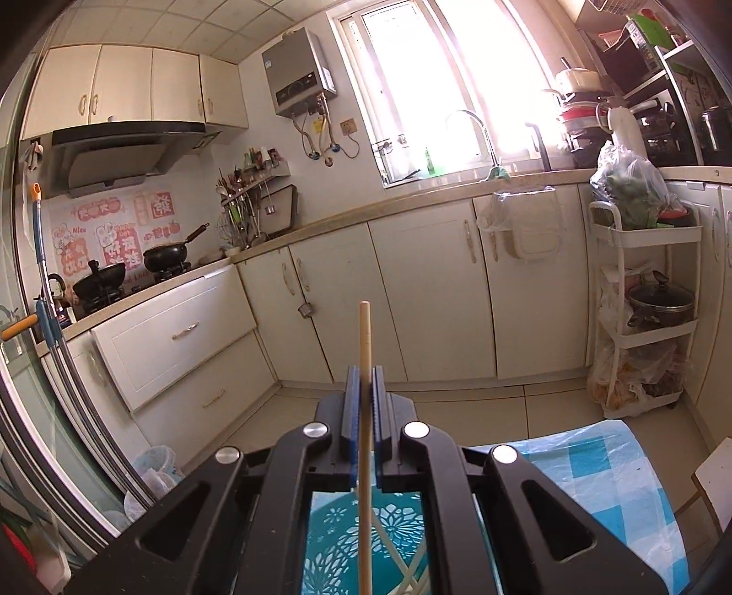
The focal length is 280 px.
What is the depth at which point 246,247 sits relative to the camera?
166.2cm

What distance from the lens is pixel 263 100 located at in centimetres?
143.1

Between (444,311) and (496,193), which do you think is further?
(444,311)

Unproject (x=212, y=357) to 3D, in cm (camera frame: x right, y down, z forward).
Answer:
(-67.3, 22.4, 109.4)

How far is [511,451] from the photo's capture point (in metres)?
0.066

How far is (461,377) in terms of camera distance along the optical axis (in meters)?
1.039

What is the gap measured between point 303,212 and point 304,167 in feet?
0.911

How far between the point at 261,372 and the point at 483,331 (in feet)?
3.546

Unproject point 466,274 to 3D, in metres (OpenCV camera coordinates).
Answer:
(0.335, -0.106, 0.883)

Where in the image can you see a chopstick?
[365,334]

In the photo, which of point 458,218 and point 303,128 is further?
point 303,128

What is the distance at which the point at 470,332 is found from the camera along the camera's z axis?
952 mm

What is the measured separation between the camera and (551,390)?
0.870 m

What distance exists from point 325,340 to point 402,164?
1.004 meters

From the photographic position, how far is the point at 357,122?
1.323 meters

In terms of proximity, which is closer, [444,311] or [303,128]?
[444,311]

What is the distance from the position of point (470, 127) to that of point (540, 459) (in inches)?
58.35

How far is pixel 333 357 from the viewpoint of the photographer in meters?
1.244
